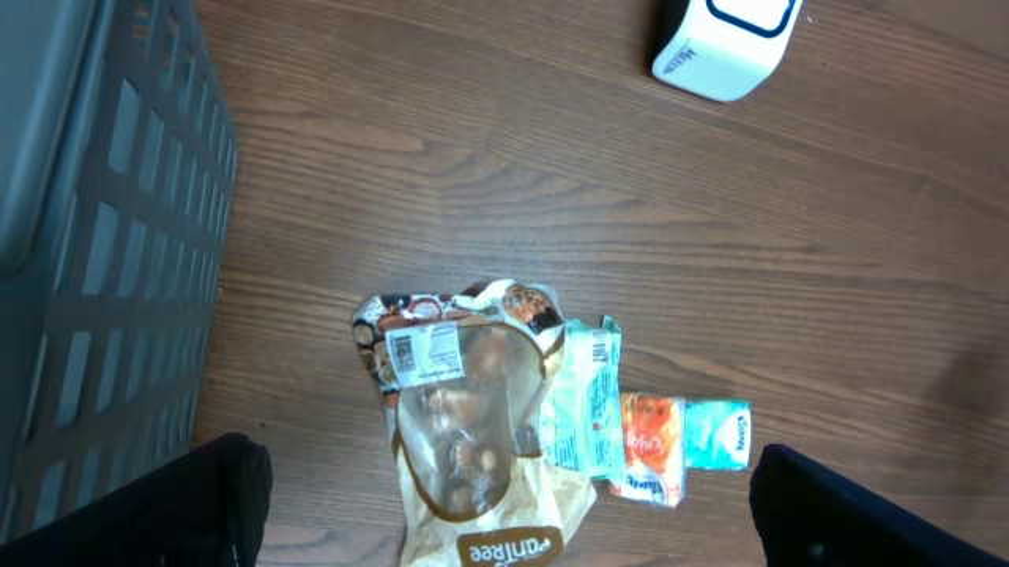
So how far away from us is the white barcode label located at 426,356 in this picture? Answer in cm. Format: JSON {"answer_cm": 33.7}
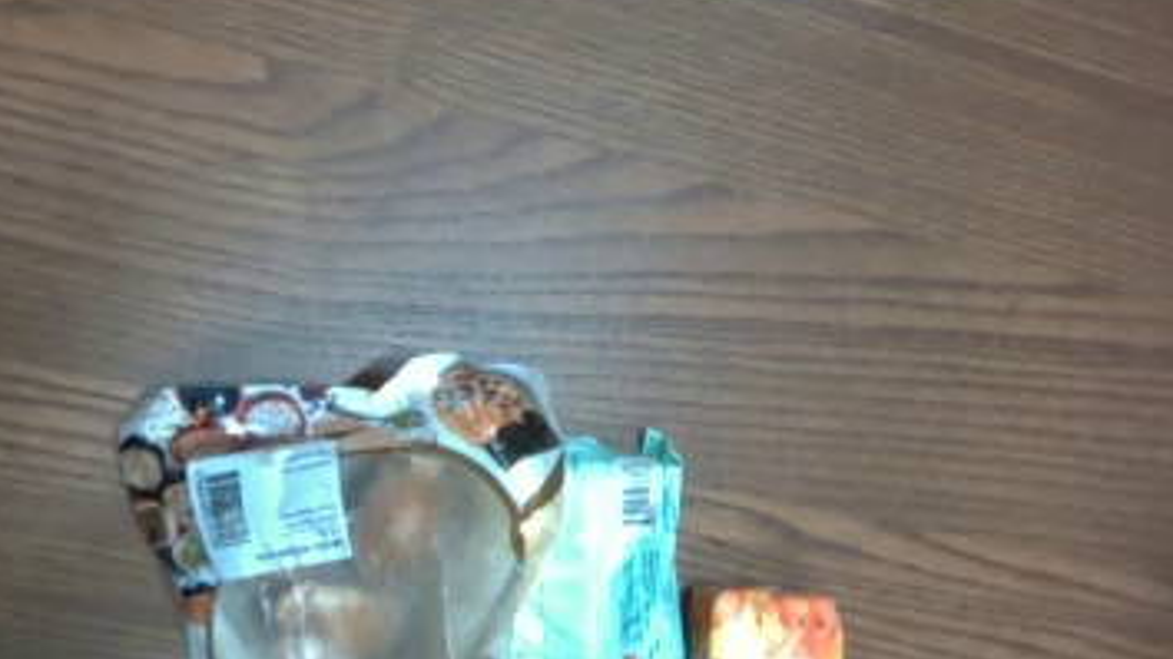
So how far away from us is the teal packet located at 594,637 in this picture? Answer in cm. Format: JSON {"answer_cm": 37.4}
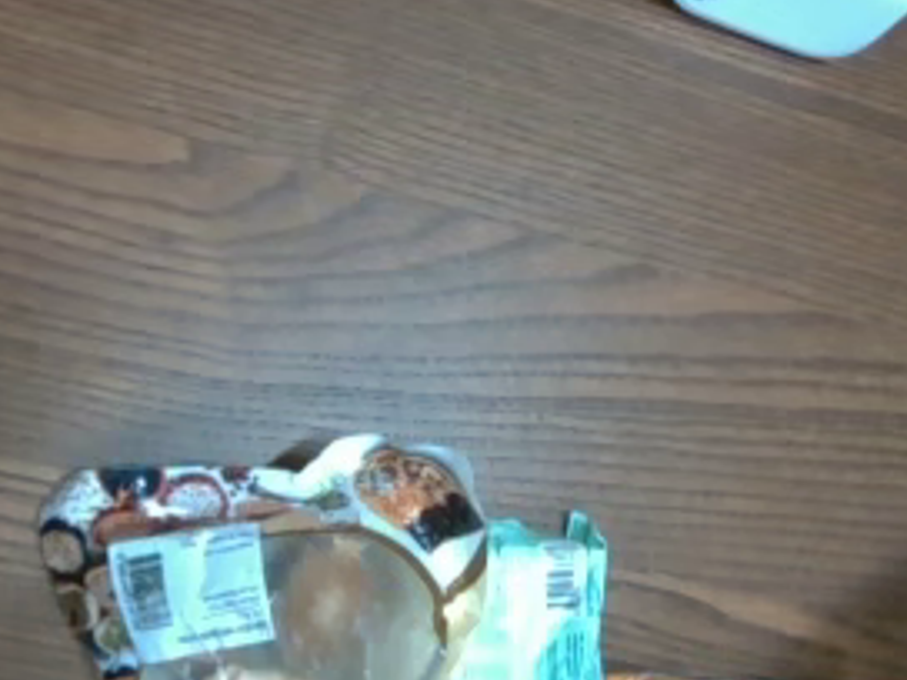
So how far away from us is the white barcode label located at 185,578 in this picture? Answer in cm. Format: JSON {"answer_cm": 33.8}
